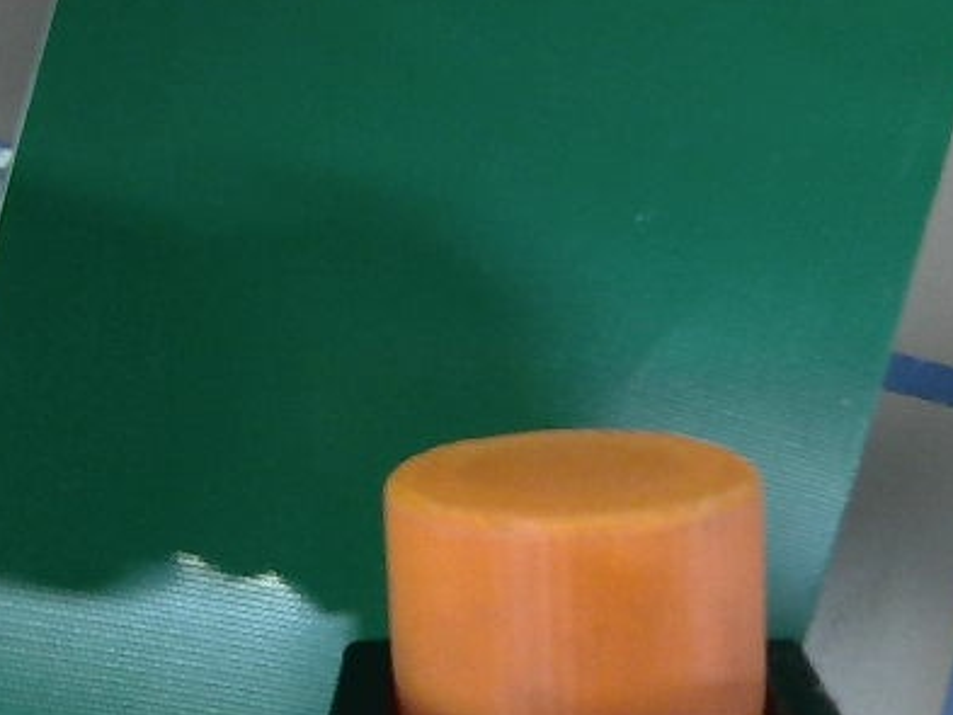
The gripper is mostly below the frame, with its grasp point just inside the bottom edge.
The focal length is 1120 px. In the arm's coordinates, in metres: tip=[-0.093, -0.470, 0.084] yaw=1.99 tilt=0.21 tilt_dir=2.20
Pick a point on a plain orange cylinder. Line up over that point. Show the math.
Plain orange cylinder: pixel (580, 570)
Where the gripper would land: (569, 705)
Offset right in the picture ≈ -0.010 m
Offset up in the picture ≈ 0.033 m
Picture right, in the arm's axes = (cos(yaw), sin(yaw)) = (cos(1.99), sin(1.99)) = (-0.407, 0.913)
Picture up, in the arm's axes = (-sin(yaw), cos(yaw)) = (-0.913, -0.407)
Move = offset right × picture right + offset up × picture up = -0.010 × (-0.407, 0.913) + 0.033 × (-0.913, -0.407) = (-0.026, -0.023) m
Goal = tip + move = (-0.093, -0.470) + (-0.026, -0.023) = (-0.119, -0.493) m
Distance to move = √((-0.026)² + (-0.023)²) = 0.035 m
Lined up to begin with (within 0.02 m)? 0.035 ≥ 0.02, so no
